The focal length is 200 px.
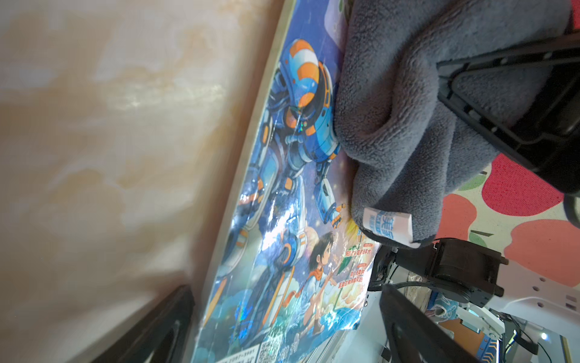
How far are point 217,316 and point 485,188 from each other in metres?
0.703

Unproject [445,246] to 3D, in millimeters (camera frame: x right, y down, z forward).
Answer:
(280, 113, 356)

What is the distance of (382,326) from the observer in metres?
0.548

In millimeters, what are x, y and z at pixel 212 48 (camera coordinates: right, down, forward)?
(-29, -47, 79)

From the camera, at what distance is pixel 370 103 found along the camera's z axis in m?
0.119

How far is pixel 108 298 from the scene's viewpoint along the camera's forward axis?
0.249 ft

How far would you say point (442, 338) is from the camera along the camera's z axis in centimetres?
6.3

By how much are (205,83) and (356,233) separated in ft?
0.552

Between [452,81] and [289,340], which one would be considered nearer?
[452,81]

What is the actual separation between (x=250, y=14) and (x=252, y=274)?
11.4cm

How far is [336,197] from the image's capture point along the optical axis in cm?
15.1

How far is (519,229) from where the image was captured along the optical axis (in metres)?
0.511

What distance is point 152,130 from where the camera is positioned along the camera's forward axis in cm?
7.3

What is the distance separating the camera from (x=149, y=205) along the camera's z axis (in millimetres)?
78

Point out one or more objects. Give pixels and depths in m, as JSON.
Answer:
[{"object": "cover", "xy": [283, 219], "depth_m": 0.113}, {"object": "cloth", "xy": [407, 110], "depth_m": 0.109}]

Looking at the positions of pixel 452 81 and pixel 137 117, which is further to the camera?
pixel 452 81

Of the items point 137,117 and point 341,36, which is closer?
point 137,117
